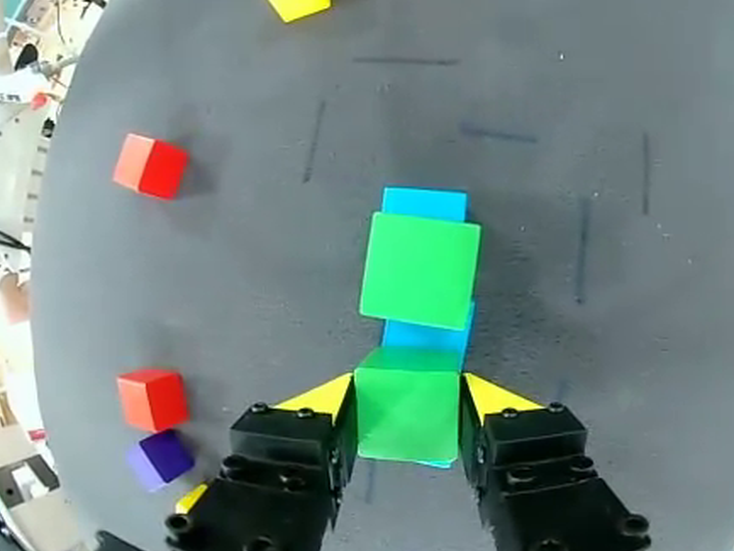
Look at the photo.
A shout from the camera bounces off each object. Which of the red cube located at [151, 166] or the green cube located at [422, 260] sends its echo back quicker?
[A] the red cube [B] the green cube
B
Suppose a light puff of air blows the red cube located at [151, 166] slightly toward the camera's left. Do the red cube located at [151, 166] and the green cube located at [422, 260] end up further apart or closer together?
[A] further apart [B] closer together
A
